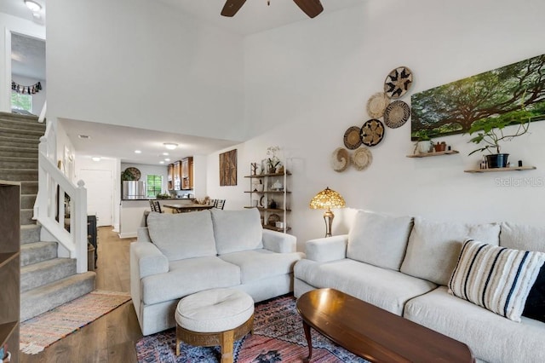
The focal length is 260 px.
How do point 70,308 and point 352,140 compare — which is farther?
point 352,140

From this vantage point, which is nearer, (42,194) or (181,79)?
(42,194)

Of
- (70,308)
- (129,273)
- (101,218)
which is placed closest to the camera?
(70,308)

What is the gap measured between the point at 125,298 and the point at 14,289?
5.57 feet

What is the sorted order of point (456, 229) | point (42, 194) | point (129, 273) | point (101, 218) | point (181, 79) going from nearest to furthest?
point (456, 229) → point (42, 194) → point (129, 273) → point (181, 79) → point (101, 218)

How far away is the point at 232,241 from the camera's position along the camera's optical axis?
9.88ft

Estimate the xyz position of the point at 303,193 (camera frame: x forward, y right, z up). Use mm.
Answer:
(4055, 485, -179)

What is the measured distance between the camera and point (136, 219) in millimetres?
6656

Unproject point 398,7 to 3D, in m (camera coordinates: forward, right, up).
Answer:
(2.91, 1.42, 1.95)

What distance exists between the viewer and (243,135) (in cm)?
524

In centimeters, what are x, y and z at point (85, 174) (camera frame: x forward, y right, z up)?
(816, -586, 23)

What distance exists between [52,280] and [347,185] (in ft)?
11.5

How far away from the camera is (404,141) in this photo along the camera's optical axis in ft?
9.40

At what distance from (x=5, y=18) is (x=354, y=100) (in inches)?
274

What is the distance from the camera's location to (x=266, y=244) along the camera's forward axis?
3.23 meters

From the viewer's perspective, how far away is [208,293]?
198cm

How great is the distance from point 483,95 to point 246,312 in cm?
267

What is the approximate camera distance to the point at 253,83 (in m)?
5.04

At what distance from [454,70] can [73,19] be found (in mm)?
4907

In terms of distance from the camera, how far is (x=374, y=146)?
3.13 m

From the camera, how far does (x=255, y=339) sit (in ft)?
6.64

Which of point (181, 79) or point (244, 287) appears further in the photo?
point (181, 79)

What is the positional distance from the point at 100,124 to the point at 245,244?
2938 millimetres
